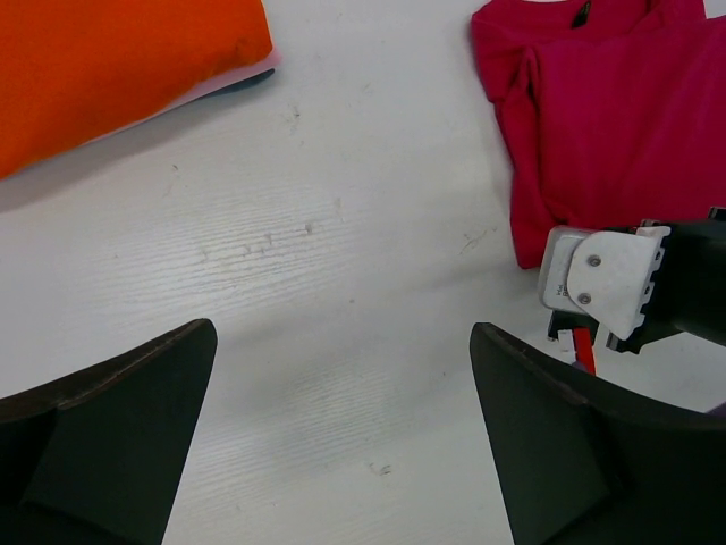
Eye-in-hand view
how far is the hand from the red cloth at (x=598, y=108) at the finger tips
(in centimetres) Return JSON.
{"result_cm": 32.7}
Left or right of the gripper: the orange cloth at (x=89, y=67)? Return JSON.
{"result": "left"}
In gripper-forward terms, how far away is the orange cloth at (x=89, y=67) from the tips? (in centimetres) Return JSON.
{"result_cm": 15.6}
